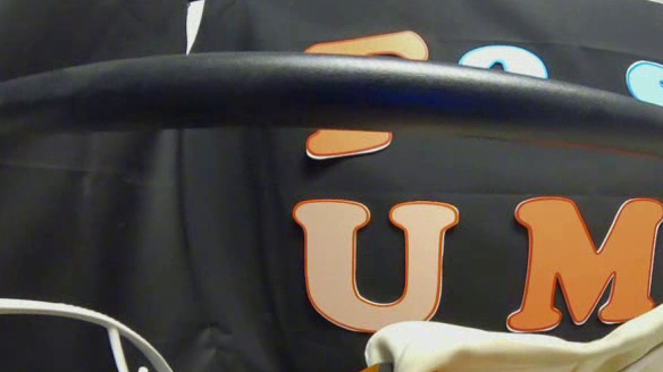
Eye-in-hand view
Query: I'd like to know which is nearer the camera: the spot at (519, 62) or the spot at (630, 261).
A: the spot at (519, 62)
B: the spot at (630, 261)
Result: B
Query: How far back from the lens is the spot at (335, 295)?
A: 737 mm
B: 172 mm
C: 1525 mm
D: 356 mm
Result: A
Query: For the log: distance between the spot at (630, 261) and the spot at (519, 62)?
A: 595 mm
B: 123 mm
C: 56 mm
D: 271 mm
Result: A
